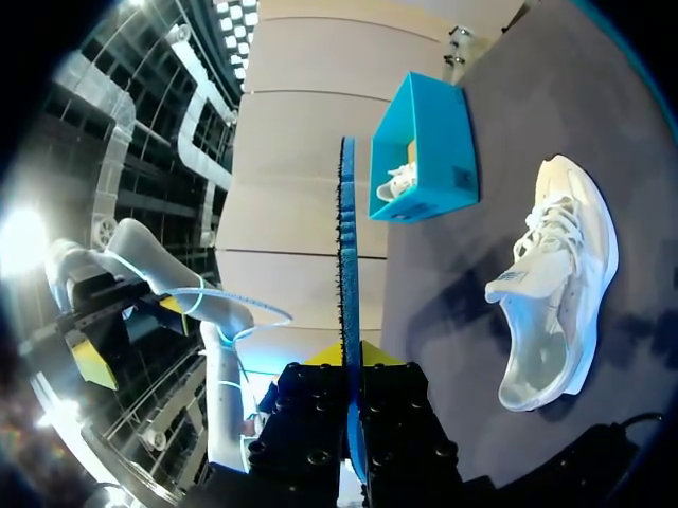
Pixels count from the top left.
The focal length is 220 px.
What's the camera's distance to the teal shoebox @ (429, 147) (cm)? 35.7 cm
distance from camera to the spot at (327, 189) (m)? 1.751 m
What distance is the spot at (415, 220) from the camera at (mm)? 645 mm
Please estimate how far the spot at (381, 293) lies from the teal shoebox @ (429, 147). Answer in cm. 156.2 cm
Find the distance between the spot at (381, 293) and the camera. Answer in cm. 183.8 cm
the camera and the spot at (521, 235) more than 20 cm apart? yep
